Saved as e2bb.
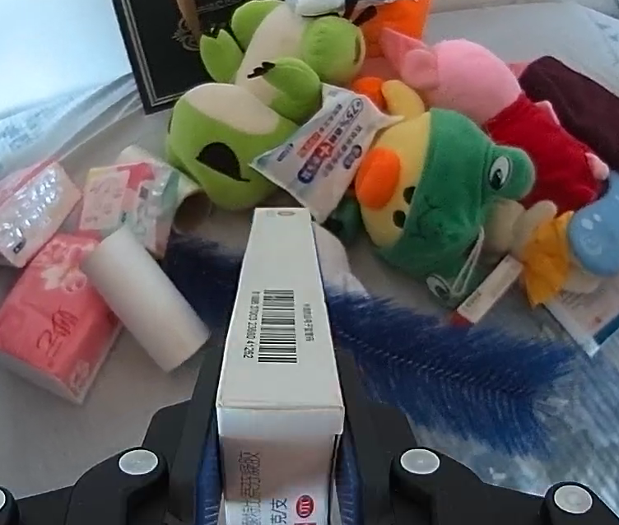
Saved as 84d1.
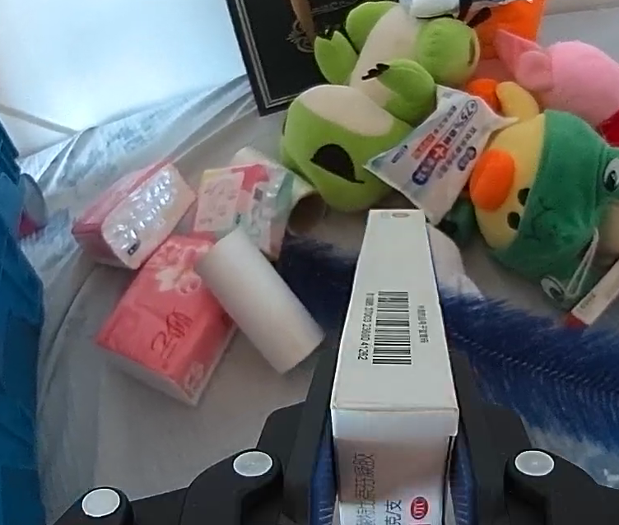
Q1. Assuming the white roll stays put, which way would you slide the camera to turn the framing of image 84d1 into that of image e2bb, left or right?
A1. Right.

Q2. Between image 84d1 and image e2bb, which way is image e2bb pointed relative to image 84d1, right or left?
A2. Right.

